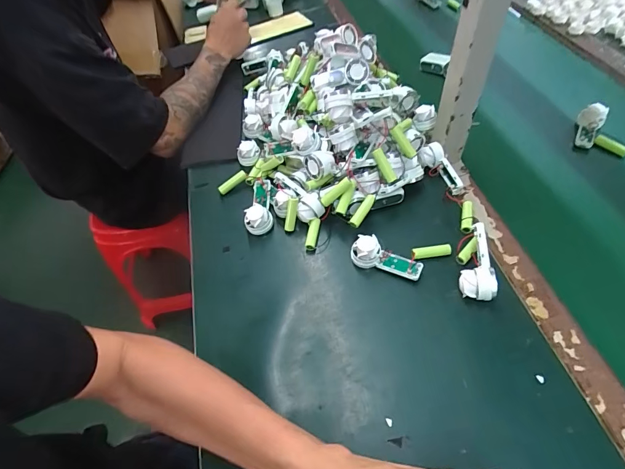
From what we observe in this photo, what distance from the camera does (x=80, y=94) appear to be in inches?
22.86

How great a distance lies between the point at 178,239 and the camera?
1.054 m

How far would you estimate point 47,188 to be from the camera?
853 millimetres

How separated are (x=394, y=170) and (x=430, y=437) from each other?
0.333 metres

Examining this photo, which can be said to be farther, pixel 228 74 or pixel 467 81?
pixel 228 74

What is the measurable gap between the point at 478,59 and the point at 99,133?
0.611 meters

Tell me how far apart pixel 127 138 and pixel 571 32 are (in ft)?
3.126

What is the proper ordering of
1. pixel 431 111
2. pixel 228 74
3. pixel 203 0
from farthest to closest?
pixel 203 0 > pixel 228 74 > pixel 431 111

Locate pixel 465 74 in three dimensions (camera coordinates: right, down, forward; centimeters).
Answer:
(20.1, -21.0, 48.5)

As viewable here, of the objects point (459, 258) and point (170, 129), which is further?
point (170, 129)

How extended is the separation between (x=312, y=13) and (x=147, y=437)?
108.1cm

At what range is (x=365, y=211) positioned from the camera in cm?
51.9

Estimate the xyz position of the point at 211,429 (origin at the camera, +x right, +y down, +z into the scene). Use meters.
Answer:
(-0.089, 0.172, 0.327)

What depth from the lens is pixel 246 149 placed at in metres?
0.643

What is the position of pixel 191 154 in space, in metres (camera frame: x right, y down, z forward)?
(-0.237, -0.156, 0.724)

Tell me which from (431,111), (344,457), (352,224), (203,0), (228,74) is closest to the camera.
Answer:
(344,457)

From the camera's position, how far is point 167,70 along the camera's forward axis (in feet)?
3.147

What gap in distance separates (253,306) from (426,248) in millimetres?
245

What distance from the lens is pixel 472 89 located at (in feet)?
1.647

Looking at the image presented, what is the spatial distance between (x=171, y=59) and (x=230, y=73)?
0.215 meters

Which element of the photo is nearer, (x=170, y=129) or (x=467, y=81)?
(x=467, y=81)

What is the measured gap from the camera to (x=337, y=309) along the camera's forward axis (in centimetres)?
46.9

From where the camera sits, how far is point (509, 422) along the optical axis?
1.215ft
